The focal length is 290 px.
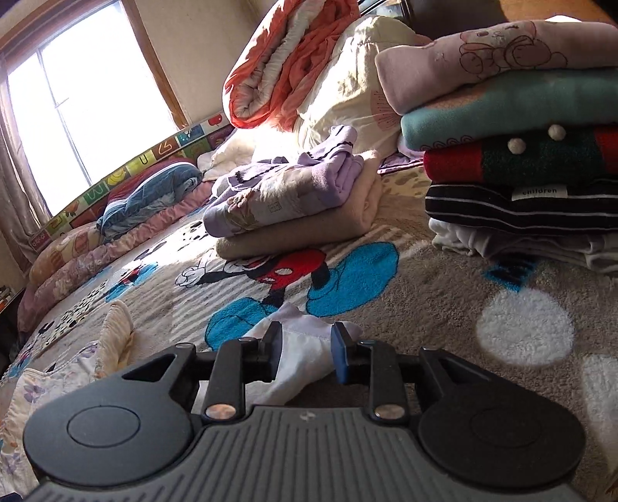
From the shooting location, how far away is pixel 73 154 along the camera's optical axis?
1.30 m

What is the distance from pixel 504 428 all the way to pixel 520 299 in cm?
15.5

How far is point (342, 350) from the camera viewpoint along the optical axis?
0.10 metres

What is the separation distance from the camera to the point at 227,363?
0.257 feet

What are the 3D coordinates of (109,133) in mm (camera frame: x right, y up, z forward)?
(-1270, 827, 1422)

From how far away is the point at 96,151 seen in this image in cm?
141.4

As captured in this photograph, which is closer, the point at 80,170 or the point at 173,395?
the point at 173,395

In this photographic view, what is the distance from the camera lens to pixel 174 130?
1552 mm

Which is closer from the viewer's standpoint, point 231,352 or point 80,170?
point 231,352

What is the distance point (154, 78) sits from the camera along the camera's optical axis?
4.530 ft

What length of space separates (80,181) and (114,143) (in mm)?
335

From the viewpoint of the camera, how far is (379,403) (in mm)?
60

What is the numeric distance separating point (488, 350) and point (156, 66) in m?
2.07

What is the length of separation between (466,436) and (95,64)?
234.8 centimetres

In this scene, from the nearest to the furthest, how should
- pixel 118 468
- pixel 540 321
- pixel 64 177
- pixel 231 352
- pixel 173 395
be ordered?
1. pixel 118 468
2. pixel 173 395
3. pixel 231 352
4. pixel 540 321
5. pixel 64 177

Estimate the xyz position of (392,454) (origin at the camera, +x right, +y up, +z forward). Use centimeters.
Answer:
(1.6, -3.6, 4.3)

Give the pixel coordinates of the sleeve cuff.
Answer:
(305,355)

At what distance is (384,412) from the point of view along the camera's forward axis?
0.06 metres
